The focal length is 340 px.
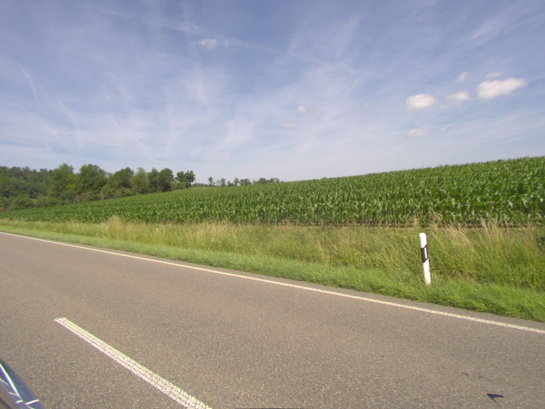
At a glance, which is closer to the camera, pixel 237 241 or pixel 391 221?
pixel 237 241

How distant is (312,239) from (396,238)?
2.36 metres

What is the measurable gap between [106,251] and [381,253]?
32.6ft

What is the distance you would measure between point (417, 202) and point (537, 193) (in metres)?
3.24

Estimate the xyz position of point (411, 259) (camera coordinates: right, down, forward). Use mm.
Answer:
(3252, 1237, 7917)

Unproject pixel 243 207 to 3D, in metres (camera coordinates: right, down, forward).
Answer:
(-1.38, 0.14, 16.36)

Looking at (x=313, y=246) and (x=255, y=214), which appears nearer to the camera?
(x=313, y=246)

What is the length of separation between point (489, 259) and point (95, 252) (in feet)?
40.1

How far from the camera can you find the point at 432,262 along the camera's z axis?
24.3 ft

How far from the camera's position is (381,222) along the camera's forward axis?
11043 millimetres

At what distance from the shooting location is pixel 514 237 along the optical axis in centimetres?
744

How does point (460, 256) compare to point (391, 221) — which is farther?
point (391, 221)

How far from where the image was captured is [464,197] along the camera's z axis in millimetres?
10297

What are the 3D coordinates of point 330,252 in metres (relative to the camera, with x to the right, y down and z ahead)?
(1.60, 1.28, 9.41)

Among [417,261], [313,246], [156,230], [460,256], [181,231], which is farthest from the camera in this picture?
[156,230]

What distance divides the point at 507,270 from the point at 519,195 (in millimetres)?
5436

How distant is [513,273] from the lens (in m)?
6.46

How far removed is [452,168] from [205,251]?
23981mm

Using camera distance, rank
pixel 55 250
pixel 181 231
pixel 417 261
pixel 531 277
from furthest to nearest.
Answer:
pixel 181 231 > pixel 55 250 > pixel 417 261 > pixel 531 277

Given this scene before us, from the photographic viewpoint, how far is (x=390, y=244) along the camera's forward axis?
337 inches

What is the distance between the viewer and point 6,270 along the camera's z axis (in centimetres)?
873

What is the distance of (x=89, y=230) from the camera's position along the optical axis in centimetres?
2158

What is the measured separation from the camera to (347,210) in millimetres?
12377
